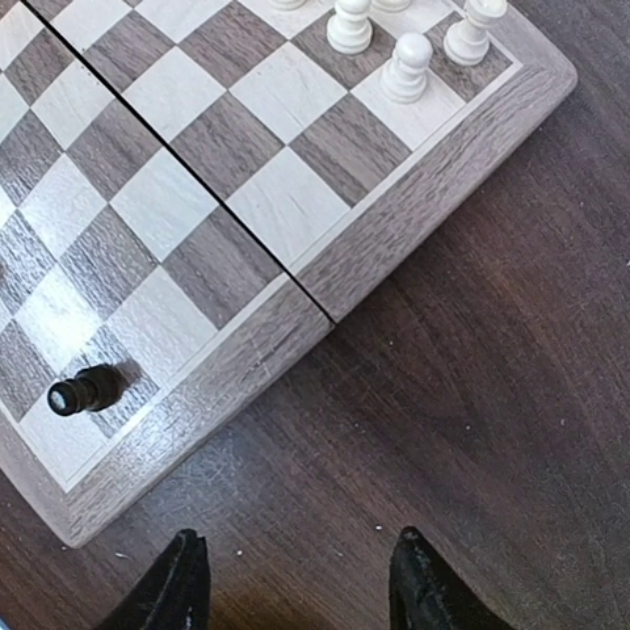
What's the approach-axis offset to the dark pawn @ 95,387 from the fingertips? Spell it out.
five centimetres

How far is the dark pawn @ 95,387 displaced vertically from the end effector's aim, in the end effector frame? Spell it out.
one centimetre up

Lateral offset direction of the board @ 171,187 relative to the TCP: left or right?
left

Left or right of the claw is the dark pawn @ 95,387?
left

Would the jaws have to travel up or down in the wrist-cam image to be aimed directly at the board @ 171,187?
up

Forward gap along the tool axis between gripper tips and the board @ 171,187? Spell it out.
nine centimetres

